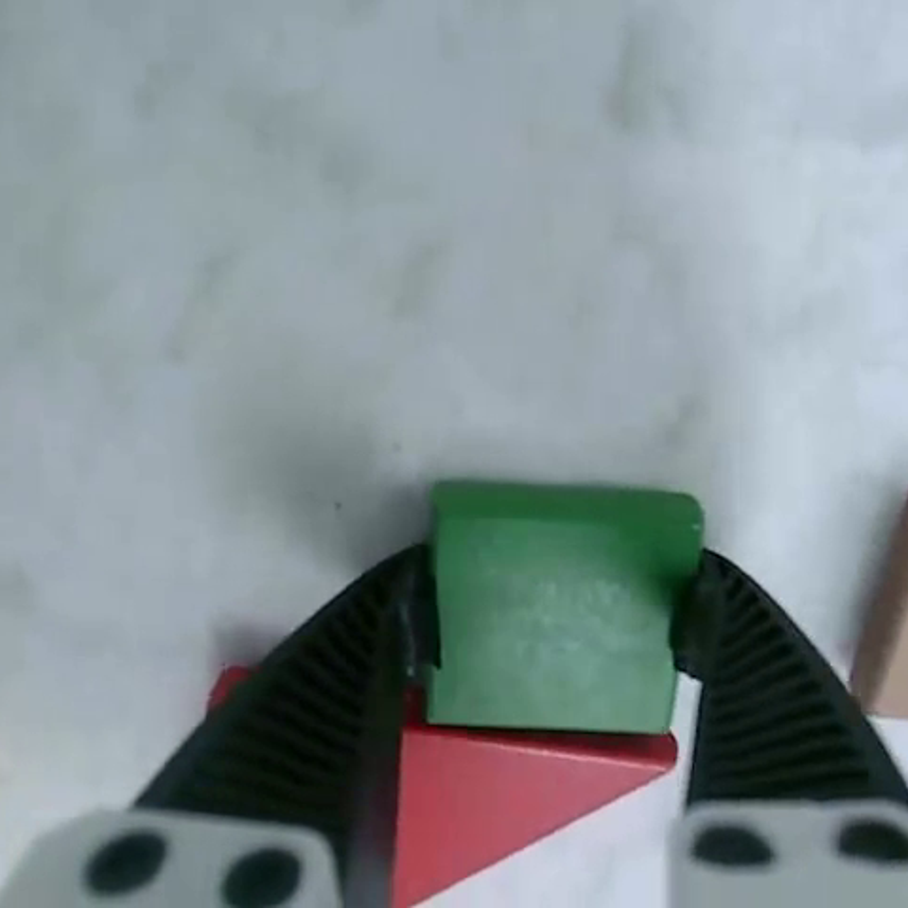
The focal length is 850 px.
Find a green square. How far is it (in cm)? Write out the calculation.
Pixel: (558, 642)
Endpoints: (435, 601), (673, 614)
Apparent span = √((673 - 435)² + (614 - 601)²) = 238 px
Physical span ≈ 3.1 cm
Depth = focal length × physical span / apparent span = 850 × 3.1 / 238 = 11.1 cm
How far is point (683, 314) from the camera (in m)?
0.10
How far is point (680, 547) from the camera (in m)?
0.11
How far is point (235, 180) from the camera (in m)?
0.10
